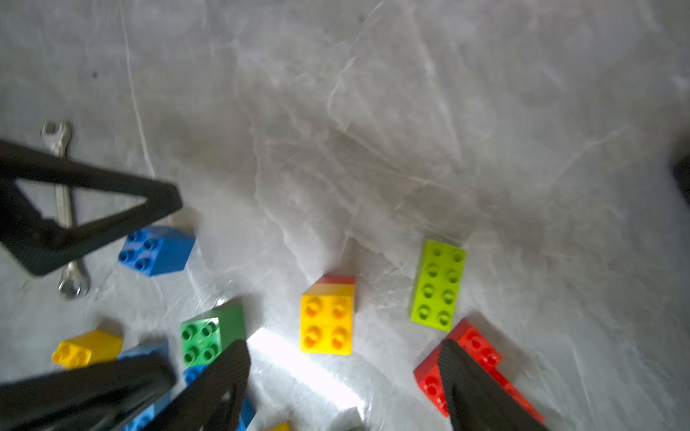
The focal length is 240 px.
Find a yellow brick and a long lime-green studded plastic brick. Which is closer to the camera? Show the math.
Yellow brick: at (327, 300), depth ≈ 14.7 cm
Long lime-green studded plastic brick: at (442, 265), depth ≈ 20.0 cm
Comparison: 14.7 < 20.0
Closer to the camera: yellow brick
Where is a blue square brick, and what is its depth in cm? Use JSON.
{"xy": [156, 249], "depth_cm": 19.9}
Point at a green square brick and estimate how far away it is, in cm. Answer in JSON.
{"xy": [209, 333], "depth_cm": 18.8}
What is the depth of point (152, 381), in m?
0.066
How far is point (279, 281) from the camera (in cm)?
22.8
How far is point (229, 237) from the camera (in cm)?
23.5
